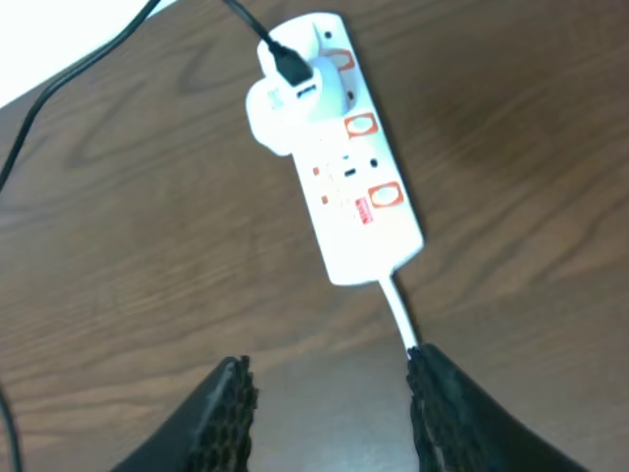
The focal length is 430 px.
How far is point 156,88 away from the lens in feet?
1.285

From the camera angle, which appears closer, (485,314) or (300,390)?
(485,314)

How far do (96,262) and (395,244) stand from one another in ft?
0.885

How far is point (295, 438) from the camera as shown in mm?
296

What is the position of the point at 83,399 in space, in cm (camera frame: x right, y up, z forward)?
(-19.6, -13.9, 36.0)

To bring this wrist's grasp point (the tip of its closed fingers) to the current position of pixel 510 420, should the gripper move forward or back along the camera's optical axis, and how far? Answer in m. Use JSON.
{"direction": "back", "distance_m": 0.031}

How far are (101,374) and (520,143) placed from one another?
0.371 meters

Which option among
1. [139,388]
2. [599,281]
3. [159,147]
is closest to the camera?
[599,281]

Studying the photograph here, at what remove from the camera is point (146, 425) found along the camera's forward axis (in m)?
0.336

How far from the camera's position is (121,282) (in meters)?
0.367

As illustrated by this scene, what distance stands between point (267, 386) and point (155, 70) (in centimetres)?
30.1

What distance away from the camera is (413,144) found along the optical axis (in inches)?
11.96

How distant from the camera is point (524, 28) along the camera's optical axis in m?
0.293

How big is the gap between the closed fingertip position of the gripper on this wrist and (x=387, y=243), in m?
0.187

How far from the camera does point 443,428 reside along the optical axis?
80 millimetres

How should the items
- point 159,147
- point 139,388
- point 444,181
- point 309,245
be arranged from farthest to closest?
point 159,147 → point 139,388 → point 309,245 → point 444,181

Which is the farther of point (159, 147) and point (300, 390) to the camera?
point (159, 147)

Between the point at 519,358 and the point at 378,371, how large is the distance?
8.9cm

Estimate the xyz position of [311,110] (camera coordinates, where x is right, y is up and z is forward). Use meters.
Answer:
(-0.002, 0.080, 0.271)

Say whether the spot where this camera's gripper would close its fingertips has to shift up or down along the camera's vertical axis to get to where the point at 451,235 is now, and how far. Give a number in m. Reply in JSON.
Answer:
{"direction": "up", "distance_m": 0.035}

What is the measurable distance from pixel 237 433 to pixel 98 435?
1.065 ft

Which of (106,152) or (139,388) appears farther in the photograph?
(106,152)

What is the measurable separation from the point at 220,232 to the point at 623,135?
28.6 centimetres

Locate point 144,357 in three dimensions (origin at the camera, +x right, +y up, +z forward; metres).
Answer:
(-0.138, -0.099, 0.346)

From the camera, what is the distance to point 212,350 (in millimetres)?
328

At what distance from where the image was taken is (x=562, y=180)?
0.268 metres

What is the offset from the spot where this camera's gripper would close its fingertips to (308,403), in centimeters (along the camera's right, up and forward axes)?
(-0.4, -8.2, 20.2)
